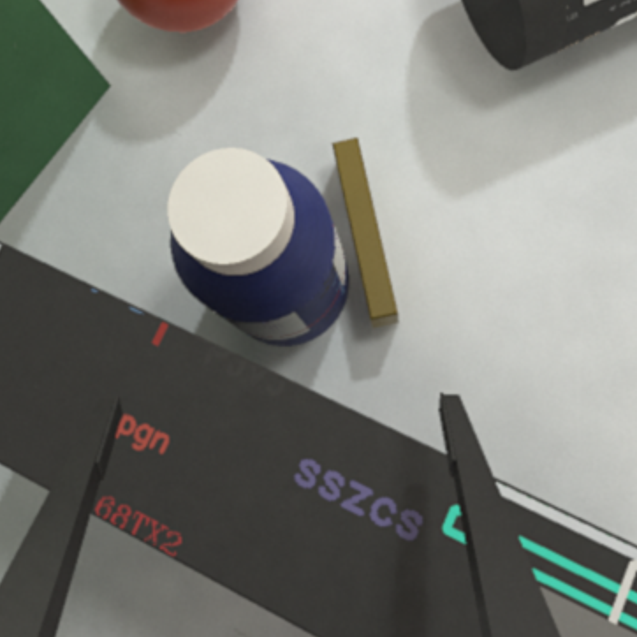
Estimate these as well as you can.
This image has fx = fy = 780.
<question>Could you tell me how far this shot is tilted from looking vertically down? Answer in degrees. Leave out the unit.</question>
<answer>11</answer>
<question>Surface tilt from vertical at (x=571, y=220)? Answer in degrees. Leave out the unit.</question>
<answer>90</answer>
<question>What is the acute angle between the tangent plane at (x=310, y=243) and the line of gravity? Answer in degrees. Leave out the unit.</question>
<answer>28</answer>
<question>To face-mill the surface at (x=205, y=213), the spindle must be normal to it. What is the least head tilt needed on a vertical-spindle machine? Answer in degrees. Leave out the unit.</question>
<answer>0</answer>
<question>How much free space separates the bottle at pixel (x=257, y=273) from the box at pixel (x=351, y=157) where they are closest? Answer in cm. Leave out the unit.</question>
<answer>0.4</answer>
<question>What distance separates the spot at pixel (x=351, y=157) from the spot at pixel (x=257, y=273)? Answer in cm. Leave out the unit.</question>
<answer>8.6</answer>
